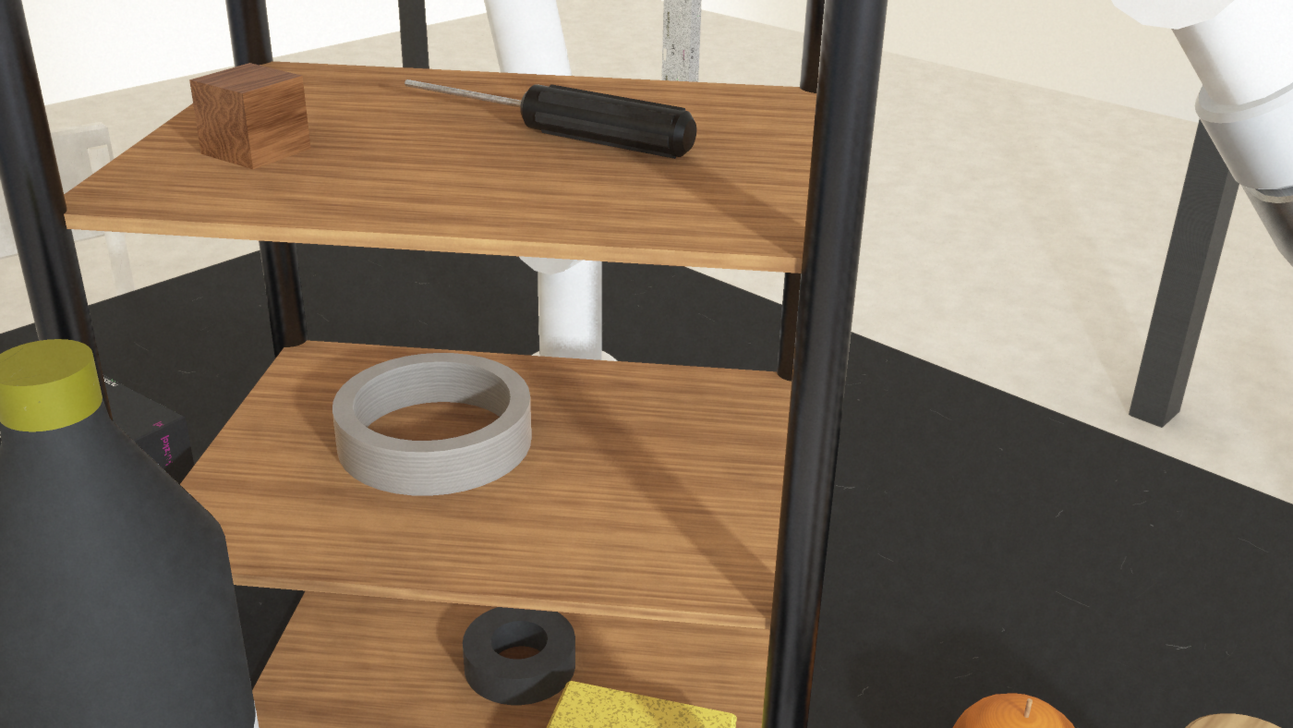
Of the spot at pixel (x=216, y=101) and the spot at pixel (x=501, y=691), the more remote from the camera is the spot at pixel (x=501, y=691).
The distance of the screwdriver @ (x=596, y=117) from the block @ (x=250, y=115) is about 138 mm.
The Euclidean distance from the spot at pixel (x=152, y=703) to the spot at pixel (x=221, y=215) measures 172 mm.
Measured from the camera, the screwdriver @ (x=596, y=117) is 522 mm away.
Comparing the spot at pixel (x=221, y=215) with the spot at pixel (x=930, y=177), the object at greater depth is the spot at pixel (x=930, y=177).
